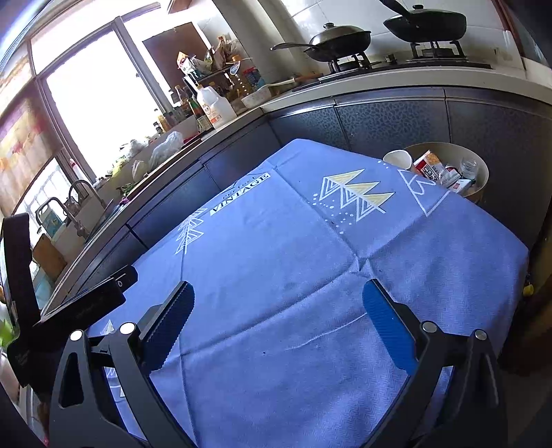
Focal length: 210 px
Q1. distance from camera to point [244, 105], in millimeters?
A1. Estimated at 944 millimeters.

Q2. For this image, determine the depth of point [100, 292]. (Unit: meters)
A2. 0.109 meters, roughly.

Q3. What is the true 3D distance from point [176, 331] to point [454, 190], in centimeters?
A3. I get 41.0 centimeters.

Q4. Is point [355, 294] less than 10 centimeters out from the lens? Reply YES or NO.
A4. NO

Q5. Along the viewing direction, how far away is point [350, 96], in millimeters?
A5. 546 millimeters, roughly.

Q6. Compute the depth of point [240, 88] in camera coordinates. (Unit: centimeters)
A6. The camera is 100.8 centimeters from point [240, 88].

